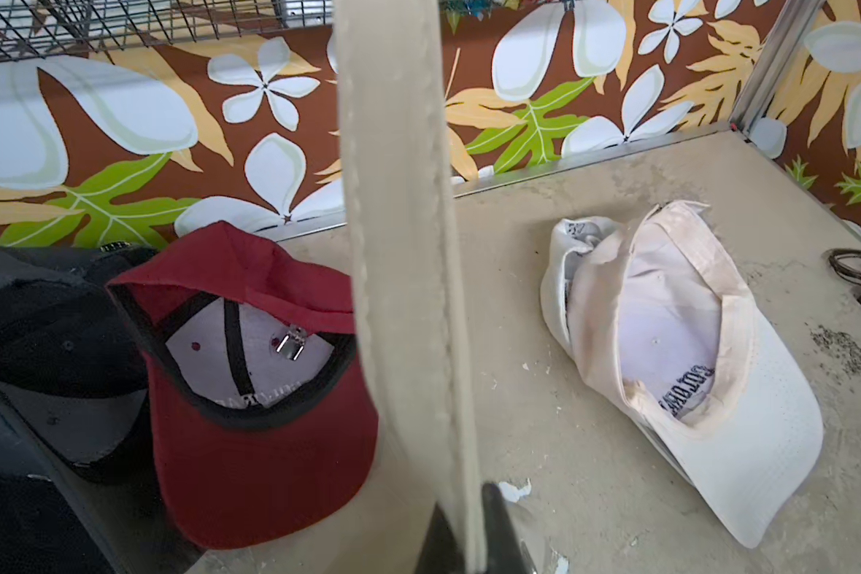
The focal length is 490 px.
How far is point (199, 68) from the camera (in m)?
0.446
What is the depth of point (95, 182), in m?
0.477
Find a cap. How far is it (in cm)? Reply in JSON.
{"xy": [257, 403], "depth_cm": 41.6}
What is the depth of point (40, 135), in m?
0.431
